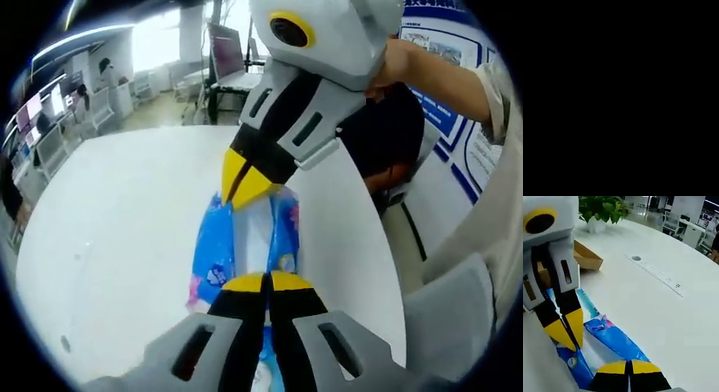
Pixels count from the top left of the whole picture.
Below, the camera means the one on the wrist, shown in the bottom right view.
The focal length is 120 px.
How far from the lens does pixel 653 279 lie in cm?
41.3

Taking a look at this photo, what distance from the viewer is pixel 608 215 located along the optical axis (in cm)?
63.9

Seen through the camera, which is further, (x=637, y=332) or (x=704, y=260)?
(x=704, y=260)

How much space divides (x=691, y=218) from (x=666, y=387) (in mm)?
5799

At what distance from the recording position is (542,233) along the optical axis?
0.075 meters

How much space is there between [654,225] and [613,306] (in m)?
4.855

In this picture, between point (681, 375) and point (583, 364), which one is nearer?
point (583, 364)

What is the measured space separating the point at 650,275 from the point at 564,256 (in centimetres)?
35.4

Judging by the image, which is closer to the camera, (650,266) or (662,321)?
(662,321)

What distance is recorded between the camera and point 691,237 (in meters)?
2.341

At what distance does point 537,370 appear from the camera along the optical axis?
0.173 m

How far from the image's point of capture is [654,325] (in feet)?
0.919

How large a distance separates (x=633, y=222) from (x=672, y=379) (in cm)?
128.5

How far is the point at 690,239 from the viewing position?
239.3cm

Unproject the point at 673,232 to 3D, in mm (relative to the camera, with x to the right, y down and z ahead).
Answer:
(1351, -1689, 2710)

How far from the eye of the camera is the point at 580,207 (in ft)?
1.950

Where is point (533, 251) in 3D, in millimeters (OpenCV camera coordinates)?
(-92, -48, 97)
